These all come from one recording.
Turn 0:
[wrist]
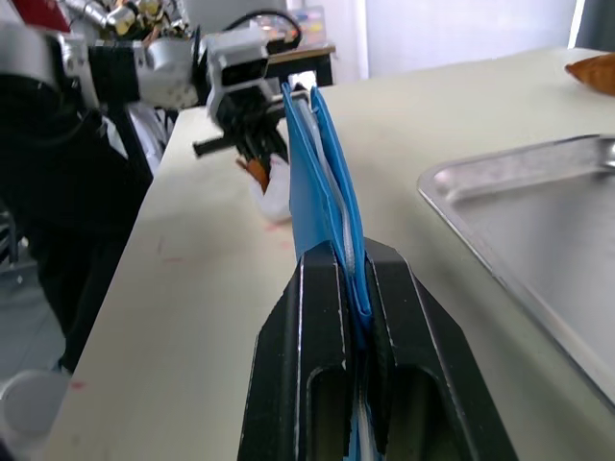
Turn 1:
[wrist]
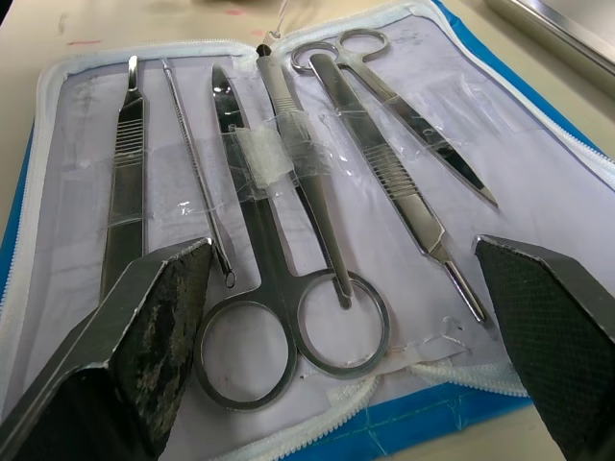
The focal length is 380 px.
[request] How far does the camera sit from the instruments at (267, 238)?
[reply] About 10.6 centimeters.
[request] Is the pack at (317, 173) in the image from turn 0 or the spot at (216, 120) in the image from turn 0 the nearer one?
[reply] The pack at (317, 173) in the image from turn 0.
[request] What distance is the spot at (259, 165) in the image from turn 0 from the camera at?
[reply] About 31.8 centimeters.
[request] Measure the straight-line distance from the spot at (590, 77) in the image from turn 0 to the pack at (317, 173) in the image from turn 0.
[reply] About 57.8 centimeters.
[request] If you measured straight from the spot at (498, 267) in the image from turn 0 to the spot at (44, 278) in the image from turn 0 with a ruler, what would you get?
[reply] About 100.0 centimeters.
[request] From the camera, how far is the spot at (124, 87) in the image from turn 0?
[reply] About 36.4 centimeters.
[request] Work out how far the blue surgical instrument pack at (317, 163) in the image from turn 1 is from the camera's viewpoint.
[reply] About 12.1 centimeters.
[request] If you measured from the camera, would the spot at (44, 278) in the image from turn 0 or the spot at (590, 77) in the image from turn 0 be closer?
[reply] The spot at (590, 77) in the image from turn 0.
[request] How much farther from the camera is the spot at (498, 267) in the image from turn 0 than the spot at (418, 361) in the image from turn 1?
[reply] 13.3 centimeters.
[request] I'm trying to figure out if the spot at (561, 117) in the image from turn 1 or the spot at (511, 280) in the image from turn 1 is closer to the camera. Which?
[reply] The spot at (511, 280) in the image from turn 1.
